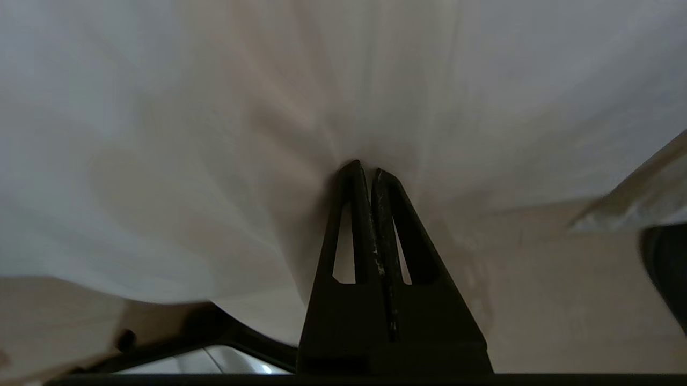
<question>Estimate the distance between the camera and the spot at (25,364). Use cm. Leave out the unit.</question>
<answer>69.8</answer>
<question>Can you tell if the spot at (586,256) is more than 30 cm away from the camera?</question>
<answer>Yes.</answer>
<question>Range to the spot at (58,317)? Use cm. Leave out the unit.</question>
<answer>67.7</answer>
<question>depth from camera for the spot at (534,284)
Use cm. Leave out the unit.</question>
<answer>64.9</answer>
